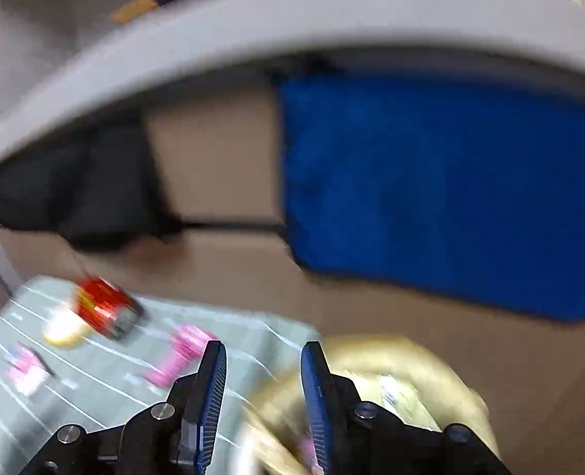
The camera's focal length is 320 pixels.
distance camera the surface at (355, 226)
27.9 cm

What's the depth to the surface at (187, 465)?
5.7 cm

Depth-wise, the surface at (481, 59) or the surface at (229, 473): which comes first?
the surface at (481, 59)

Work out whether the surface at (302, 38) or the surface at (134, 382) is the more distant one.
the surface at (134, 382)

